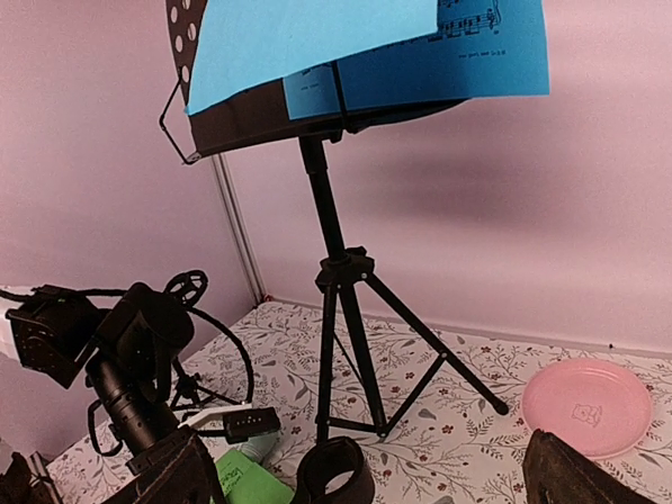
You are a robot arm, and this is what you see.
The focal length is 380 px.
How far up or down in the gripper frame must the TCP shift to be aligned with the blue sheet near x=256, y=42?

up by 11.9 centimetres

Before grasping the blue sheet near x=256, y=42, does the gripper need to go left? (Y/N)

Y

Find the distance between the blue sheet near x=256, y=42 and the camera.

16.2 centimetres

